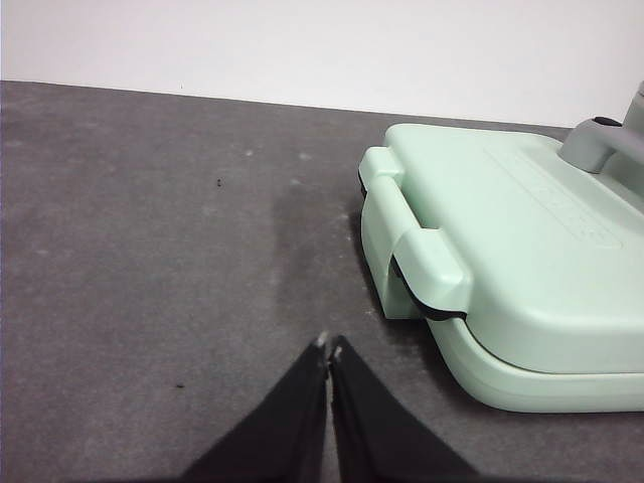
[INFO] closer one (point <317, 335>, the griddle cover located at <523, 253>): the griddle cover located at <523, 253>
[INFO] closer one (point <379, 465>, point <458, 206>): point <379, 465>
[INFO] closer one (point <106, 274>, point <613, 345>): point <613, 345>
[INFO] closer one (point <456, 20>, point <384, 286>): point <384, 286>
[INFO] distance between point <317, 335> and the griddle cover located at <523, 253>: 0.13 m
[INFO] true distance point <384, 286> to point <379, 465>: 0.23 m
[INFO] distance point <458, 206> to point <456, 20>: 0.50 m
